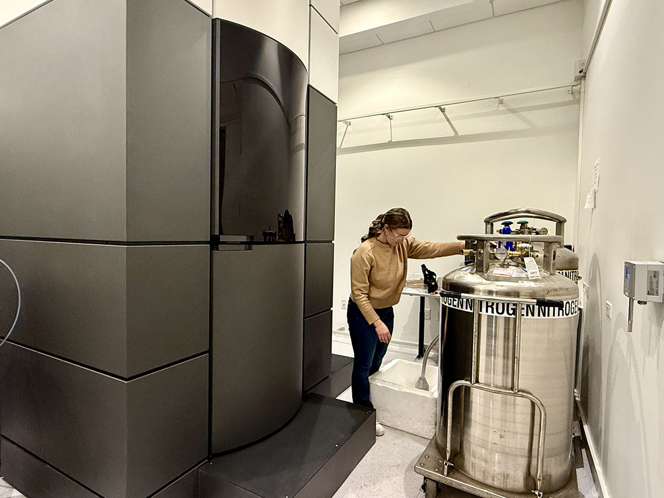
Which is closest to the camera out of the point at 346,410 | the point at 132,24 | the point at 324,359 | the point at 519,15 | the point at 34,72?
the point at 132,24

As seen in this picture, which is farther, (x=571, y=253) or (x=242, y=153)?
(x=571, y=253)

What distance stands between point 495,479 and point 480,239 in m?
1.06

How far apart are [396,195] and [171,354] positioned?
124 inches

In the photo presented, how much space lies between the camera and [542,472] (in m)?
1.62

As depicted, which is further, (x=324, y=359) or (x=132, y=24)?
(x=324, y=359)

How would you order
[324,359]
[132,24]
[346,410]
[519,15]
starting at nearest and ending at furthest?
[132,24], [346,410], [324,359], [519,15]

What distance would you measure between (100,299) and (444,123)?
3.58 meters

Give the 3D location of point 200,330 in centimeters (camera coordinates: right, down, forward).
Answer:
(-58, 36, 165)

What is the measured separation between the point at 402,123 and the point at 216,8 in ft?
9.34

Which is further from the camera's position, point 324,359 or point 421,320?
point 421,320

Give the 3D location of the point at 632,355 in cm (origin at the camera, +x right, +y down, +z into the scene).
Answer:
(117, 42, 148)

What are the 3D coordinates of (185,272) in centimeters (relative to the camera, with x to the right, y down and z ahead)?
(-61, 10, 158)

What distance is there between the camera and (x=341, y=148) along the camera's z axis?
15.0 feet

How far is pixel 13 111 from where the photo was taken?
169 centimetres

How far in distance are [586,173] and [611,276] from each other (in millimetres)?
1387

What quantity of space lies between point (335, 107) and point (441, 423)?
7.13 feet

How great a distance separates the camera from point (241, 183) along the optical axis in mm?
1761

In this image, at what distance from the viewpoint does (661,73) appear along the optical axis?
127 cm

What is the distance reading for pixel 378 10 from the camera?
387cm

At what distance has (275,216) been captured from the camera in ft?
6.39

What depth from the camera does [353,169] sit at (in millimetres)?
4500

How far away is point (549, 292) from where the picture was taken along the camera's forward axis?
5.29 feet
